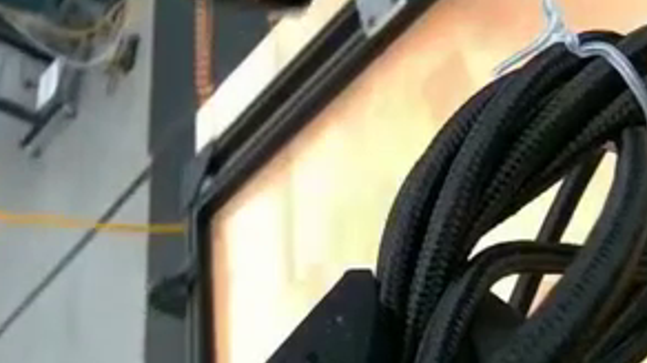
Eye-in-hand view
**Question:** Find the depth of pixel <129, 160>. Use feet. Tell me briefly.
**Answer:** 11.4 feet from the camera.

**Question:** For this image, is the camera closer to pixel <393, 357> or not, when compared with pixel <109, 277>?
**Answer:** Yes.

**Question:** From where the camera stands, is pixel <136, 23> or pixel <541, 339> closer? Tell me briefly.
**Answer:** I'd say pixel <541, 339>.

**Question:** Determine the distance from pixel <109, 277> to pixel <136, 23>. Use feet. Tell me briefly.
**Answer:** About 5.7 feet.

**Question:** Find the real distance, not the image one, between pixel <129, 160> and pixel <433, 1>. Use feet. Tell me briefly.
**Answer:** Around 10.0 feet.

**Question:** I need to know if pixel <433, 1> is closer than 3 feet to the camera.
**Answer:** Yes.

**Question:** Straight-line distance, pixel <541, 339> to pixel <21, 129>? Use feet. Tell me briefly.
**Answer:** roughly 18.0 feet

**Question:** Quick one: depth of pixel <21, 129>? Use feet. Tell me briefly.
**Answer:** About 16.7 feet from the camera.

